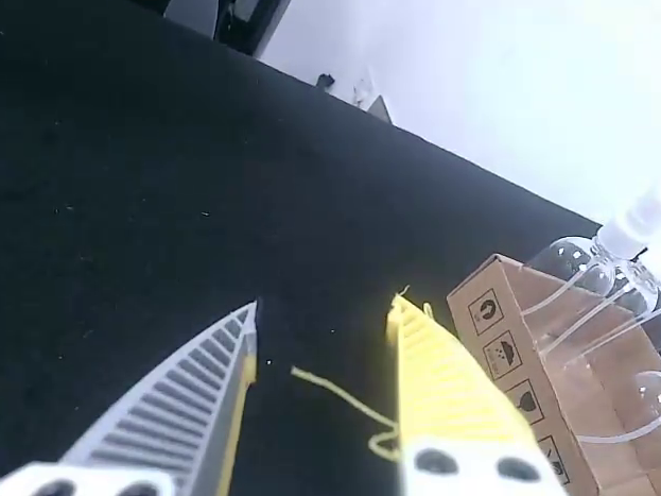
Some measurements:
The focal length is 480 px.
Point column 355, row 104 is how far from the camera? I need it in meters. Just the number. 1.626
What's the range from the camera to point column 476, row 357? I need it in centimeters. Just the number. 30.8
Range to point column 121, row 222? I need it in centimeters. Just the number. 23.3
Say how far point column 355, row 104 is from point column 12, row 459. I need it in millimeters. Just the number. 1583
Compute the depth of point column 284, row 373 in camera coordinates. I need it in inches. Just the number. 9.2
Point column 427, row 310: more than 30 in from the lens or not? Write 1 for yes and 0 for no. 0
